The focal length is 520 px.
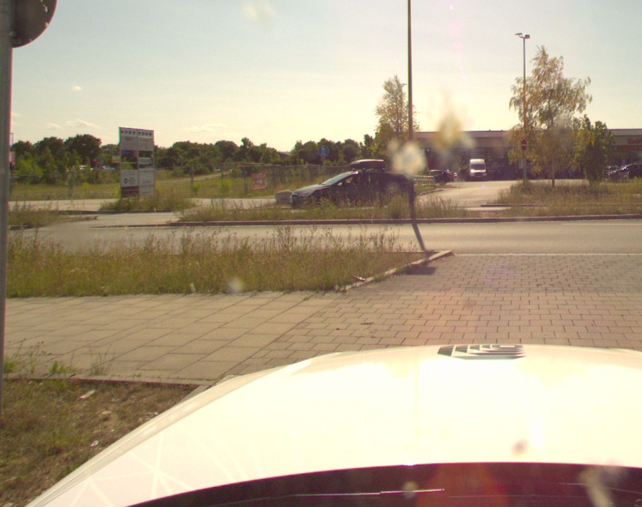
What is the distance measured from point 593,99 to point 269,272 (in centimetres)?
2471

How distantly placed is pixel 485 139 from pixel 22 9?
71.2 m

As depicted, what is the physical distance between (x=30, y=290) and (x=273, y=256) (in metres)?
2.99

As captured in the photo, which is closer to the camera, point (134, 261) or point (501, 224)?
point (134, 261)

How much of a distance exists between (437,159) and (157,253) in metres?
65.6

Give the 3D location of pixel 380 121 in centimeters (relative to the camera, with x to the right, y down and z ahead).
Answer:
(343, -754, 3045)

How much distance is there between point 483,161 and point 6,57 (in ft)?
200

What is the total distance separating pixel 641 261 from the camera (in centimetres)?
734

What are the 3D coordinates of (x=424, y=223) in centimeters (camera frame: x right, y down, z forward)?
(273, -69, 1368)

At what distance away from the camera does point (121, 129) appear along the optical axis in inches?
967

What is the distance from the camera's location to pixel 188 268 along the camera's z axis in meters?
7.89

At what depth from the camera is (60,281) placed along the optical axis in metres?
8.52

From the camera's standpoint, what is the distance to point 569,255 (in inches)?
324

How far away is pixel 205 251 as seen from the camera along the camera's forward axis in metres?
9.60

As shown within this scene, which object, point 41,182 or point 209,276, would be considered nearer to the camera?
point 209,276

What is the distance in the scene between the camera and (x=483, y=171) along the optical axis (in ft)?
192

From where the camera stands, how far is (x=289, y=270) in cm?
751

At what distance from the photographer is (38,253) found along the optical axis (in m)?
10.5

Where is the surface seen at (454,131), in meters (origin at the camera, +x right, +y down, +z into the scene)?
(17.32, -15.36, 65.92)

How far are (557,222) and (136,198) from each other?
18.7 meters

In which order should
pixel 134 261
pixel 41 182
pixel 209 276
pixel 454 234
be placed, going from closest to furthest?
pixel 209 276, pixel 134 261, pixel 454 234, pixel 41 182

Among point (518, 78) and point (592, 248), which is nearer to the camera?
point (592, 248)

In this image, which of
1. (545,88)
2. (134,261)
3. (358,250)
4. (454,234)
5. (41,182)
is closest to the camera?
(358,250)
